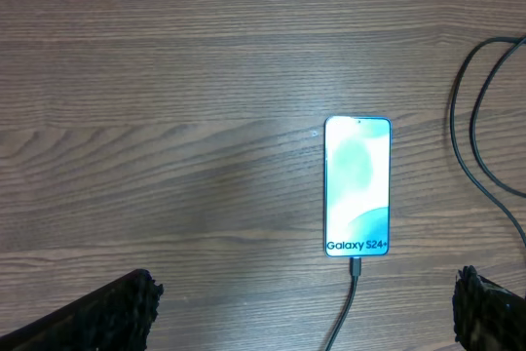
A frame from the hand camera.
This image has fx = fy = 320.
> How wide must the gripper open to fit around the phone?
Just about 0.074 metres.
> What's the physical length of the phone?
About 0.157 metres.
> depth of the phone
Roughly 0.355 metres from the viewpoint.
